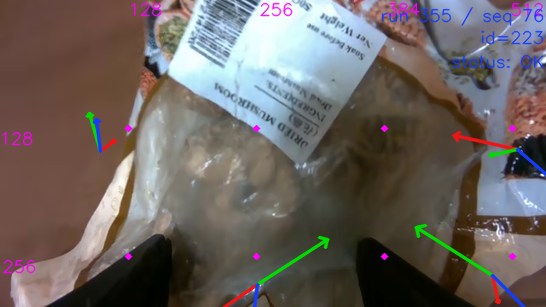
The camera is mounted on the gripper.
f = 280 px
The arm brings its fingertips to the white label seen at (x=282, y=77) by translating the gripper 0.004 m right, 0.055 m up and 0.024 m forward.
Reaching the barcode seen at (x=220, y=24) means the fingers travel 0.018 m left, 0.072 m up and 0.036 m forward.
